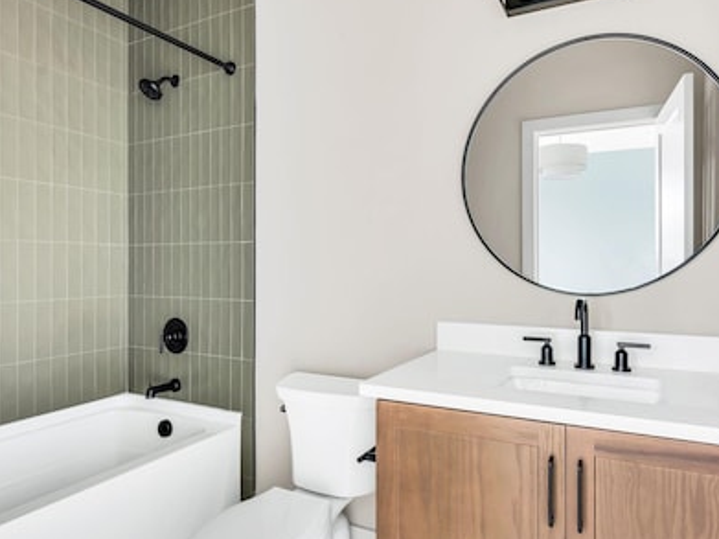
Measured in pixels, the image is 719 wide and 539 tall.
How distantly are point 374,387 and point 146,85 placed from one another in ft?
6.32

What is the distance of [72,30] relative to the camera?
7.94 feet

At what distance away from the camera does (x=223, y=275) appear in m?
2.30

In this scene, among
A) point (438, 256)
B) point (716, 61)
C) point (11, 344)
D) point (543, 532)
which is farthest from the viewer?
point (11, 344)

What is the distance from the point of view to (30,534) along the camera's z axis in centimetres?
148

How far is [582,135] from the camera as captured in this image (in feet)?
5.04

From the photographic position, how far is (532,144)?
1.62 m

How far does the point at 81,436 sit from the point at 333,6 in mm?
2095

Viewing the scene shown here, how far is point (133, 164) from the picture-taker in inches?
103

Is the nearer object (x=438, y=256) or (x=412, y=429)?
(x=412, y=429)

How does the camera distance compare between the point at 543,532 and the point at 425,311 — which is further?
the point at 425,311

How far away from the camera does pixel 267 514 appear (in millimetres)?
1561

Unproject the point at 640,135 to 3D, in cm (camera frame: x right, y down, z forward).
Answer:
(83, -39, 145)

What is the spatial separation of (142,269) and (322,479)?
147 centimetres

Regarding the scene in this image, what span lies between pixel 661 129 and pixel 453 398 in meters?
1.00

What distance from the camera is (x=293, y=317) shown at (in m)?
2.09

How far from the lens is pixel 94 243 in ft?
8.24

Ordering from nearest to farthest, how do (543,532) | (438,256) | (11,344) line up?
(543,532) → (438,256) → (11,344)

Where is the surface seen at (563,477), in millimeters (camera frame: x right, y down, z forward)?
(437, 443, 1054)

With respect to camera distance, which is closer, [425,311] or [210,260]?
[425,311]

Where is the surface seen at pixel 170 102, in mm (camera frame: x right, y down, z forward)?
(-882, -785, 2489)

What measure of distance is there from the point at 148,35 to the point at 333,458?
2174 mm

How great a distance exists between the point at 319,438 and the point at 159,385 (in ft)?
3.67
